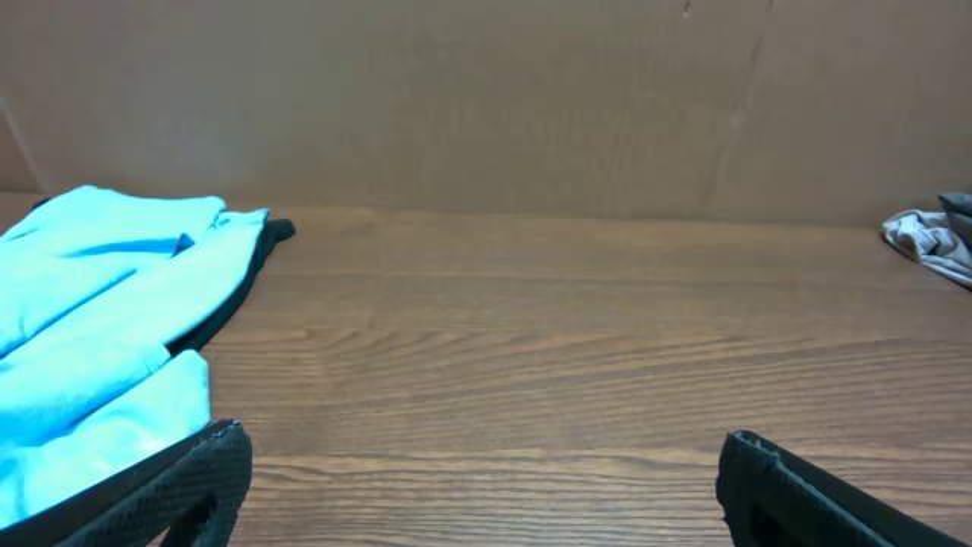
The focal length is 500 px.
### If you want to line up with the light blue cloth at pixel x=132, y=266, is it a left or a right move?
left

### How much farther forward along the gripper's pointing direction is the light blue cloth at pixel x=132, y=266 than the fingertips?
28.9 centimeters

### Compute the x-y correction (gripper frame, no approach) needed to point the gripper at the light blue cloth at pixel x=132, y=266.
29.0 centimeters to the left and 9.7 centimeters down

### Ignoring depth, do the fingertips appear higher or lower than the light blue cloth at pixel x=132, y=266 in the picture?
lower

